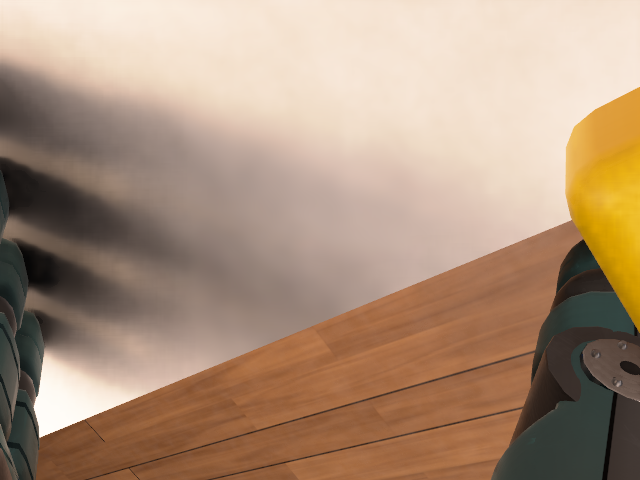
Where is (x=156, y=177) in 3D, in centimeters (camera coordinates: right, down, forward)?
(-4.2, -1.6, 14.3)

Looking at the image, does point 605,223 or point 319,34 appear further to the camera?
point 319,34

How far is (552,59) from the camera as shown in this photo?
9.7cm

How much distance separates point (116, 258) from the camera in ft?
0.539

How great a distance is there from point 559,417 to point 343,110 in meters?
0.073

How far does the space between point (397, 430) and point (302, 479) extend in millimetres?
419

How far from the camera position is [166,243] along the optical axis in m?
0.154

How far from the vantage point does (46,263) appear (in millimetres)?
178

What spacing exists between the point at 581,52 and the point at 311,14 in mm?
50

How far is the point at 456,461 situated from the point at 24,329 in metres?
1.377

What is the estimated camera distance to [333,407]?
1.447m

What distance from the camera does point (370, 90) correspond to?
0.112 m

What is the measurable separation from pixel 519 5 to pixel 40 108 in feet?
0.393

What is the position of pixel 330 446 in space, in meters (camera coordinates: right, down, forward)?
(0.029, 0.569, 1.528)

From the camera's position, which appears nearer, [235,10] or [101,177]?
[235,10]

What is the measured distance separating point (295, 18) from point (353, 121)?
2.3 cm

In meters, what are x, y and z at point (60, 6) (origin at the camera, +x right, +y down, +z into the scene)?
(-0.060, -0.054, 0.129)

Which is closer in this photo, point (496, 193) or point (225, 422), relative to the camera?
point (496, 193)

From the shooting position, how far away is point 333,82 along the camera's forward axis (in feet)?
0.373

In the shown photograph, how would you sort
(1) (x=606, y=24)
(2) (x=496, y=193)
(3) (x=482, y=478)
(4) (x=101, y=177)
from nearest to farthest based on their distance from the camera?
(1) (x=606, y=24), (2) (x=496, y=193), (4) (x=101, y=177), (3) (x=482, y=478)

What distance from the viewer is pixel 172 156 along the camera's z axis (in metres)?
0.138

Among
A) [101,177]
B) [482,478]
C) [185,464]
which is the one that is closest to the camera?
[101,177]

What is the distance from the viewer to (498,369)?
3.930 feet
